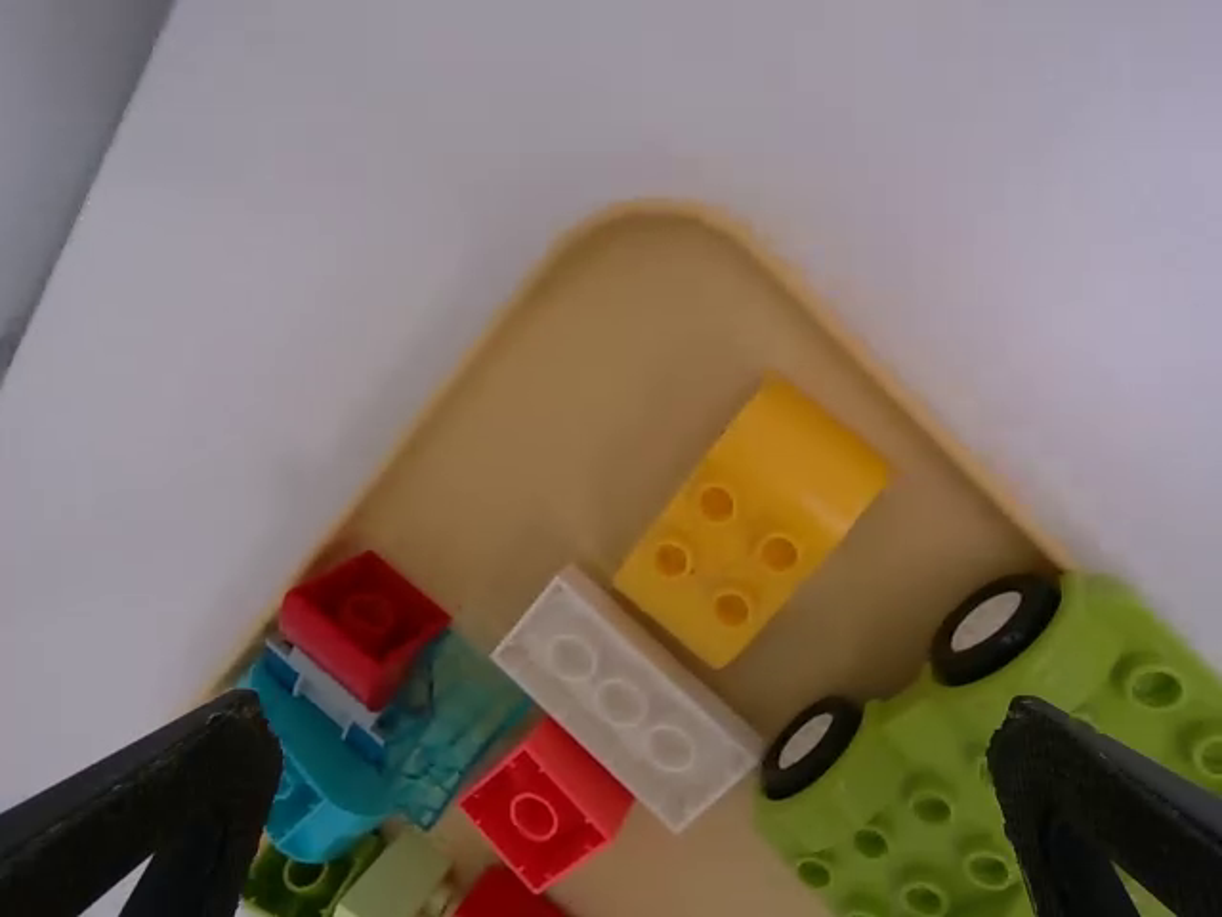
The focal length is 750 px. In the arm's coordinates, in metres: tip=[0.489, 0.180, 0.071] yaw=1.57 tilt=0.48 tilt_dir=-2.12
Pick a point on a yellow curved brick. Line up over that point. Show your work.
Yellow curved brick: pixel (755, 520)
Going straight down, the gripper lands at: (757, 572)
Gap right in the image ~ -0.001 m
Gap up in the image ~ 0.010 m
Image right, in the arm's axes = (cos(yaw), sin(yaw)) = (cos(1.57), sin(1.57)) = (0.001, 1.000)
Image up, in the arm's axes = (-sin(yaw), cos(yaw)) = (-1.000, 0.001)
Move = gap right * image right + gap up * image up = -0.001 * (0.001, 1.000) + 0.010 * (-1.000, 0.001) = (-0.010, -0.001) m
Target = tip + move = (0.489, 0.180) + (-0.010, -0.001) = (0.479, 0.179) m
Distance to move = sqrt((-0.010)**2 + (-0.001)**2) = 0.010 m
Lined up to begin with (within 0.02 m)? 0.010 < 0.02, so yes
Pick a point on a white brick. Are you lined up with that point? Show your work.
White brick: pixel (627, 696)
Going straight down, the gripper lands at: (757, 572)
Gap right in the image ~ -0.032 m
Gap up in the image ~ -0.039 m
Image right, in the arm's axes = (cos(yaw), sin(yaw)) = (cos(1.57), sin(1.57)) = (0.001, 1.000)
Image up, in the arm's axes = (-sin(yaw), cos(yaw)) = (-1.000, 0.001)
Move = gap right * image right + gap up * image up = -0.032 * (0.001, 1.000) + (-0.039) * (-1.000, 0.001) = (0.039, -0.032) m
Target = tip + move = (0.489, 0.180) + (0.039, -0.032) = (0.528, 0.148) m
Distance to move = sqrt(0.039**2 + (-0.032)**2) = 0.050 m
Lined up (within 0.02 m)? 0.050 >= 0.02, so no
